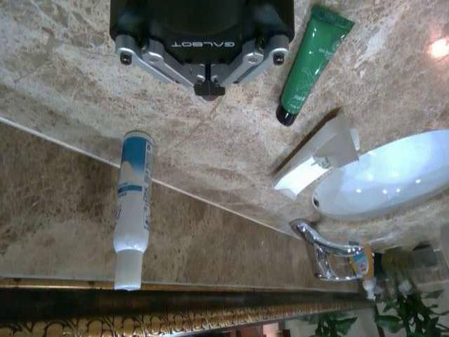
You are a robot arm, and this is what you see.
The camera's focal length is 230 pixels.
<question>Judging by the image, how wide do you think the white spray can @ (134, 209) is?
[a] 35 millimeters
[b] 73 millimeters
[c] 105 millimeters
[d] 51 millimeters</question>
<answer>[a] 35 millimeters</answer>
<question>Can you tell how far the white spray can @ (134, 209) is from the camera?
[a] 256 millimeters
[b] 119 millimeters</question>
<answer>[a] 256 millimeters</answer>
